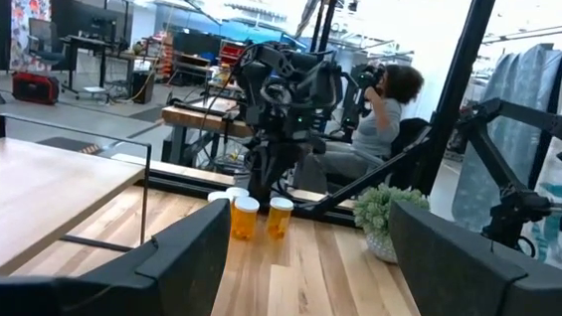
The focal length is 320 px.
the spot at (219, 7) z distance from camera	4.4m
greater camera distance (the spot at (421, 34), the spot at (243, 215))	the spot at (421, 34)
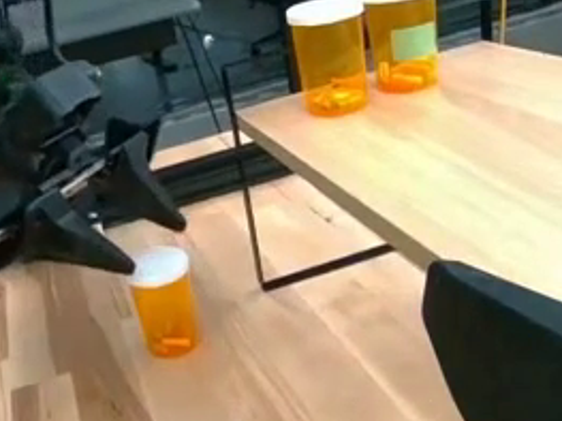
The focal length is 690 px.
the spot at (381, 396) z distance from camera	0.4m
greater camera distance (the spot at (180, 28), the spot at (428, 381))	the spot at (180, 28)
